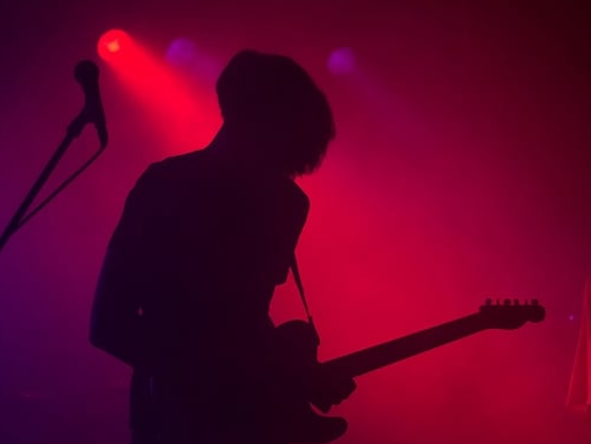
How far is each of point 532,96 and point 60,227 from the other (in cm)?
480

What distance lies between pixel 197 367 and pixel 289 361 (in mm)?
252

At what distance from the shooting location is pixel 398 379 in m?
6.23

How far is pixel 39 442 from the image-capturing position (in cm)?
484

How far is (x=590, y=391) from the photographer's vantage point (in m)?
3.47

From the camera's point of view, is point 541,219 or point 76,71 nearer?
point 76,71

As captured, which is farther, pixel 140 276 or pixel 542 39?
pixel 542 39

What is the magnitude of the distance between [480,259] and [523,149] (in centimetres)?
117

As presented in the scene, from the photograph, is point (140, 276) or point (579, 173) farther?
point (579, 173)

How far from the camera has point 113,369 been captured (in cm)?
612

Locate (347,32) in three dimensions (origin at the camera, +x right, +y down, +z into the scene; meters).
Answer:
(0.51, -1.86, 6.56)

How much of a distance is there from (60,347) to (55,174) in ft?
5.39

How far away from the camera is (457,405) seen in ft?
19.9

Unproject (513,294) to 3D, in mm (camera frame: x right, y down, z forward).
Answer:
(2090, 693, 6419)

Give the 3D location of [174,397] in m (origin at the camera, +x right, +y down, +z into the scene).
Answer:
(-0.24, 0.35, 1.31)

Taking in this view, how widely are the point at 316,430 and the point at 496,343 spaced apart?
5112 millimetres

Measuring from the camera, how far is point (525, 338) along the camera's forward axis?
6302 millimetres

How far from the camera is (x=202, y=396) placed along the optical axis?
1.32 metres

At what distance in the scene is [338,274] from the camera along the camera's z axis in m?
6.65

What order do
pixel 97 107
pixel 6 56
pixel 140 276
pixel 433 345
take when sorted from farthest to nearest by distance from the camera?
1. pixel 6 56
2. pixel 433 345
3. pixel 97 107
4. pixel 140 276

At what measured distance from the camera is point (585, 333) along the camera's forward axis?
3648 millimetres

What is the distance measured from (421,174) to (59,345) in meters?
3.86

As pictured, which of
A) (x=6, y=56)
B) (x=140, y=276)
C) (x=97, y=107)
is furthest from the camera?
(x=6, y=56)
